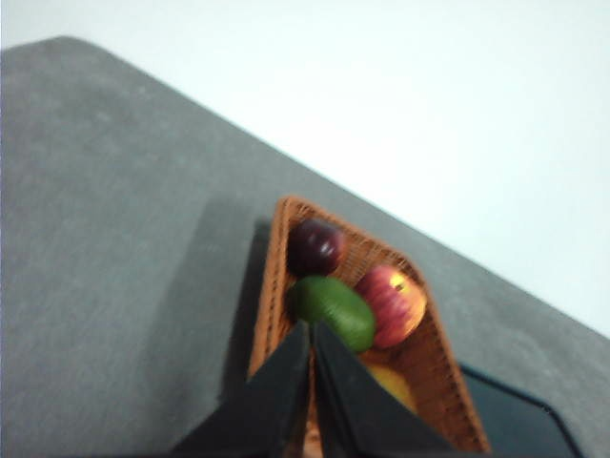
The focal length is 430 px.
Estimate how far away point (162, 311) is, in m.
0.331
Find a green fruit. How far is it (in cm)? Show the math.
Location: (316, 298)
Edge pixels: (292, 285), (374, 331)
Apparent span = sqrt((374 - 292)^2 + (331 - 285)^2) = 94 px
Actual span: about 8.1 cm
Distance = focal length * actual span / apparent span = 430 * 8.1 / 94 = 37.1 cm
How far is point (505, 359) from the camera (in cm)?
60.7
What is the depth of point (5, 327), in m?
0.255
